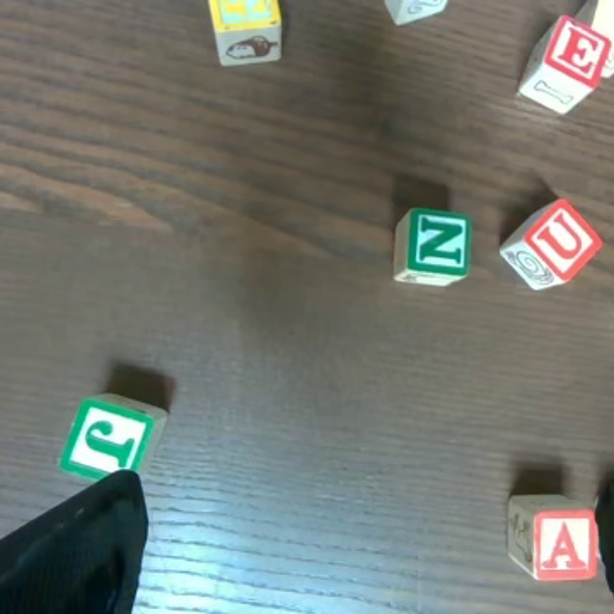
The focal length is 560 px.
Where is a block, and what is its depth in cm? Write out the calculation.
Pixel: (555, 244)
Opposite edges: (521, 275), (583, 218)
Apparent size = sqrt((583 - 521)**2 + (275 - 218)**2) = 84 px
Physical size ~ 3.9 cm
Distance from the camera = focal length * physical size / apparent size = 560 * 3.9 / 84 = 26.0 cm
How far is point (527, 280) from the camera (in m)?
0.284
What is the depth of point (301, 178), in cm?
27.4
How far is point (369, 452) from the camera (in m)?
0.267
